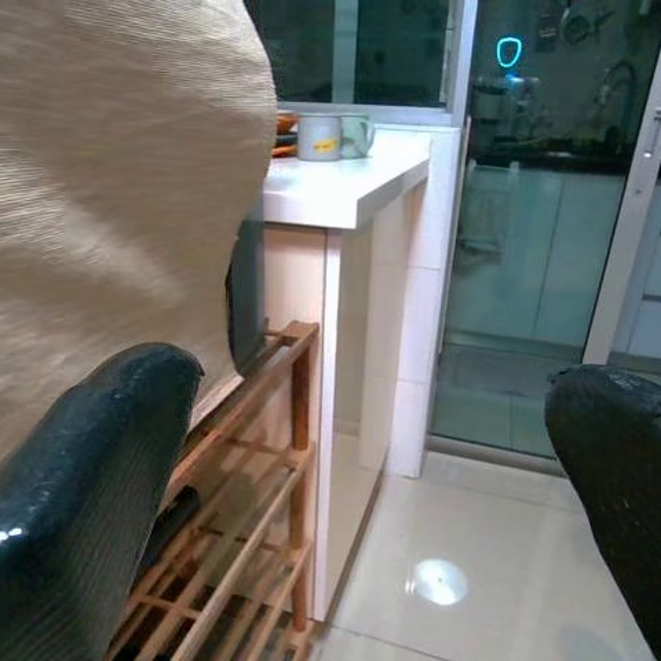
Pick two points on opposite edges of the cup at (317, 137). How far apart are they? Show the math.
True size: about 7.0 cm
Edge pixels: (298, 137), (340, 137)
Apparent size = 340 - 298 = 42 px
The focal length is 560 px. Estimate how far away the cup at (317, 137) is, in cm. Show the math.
Depth = focal length * true size / apparent size = 560 * 7.0 / 42 = 93.3 cm
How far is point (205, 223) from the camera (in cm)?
39.3
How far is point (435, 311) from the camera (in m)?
1.067
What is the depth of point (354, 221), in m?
0.623
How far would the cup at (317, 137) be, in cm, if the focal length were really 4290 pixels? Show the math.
Depth = focal length * true size / apparent size = 4290 * 7.0 / 42 = 715.0 cm
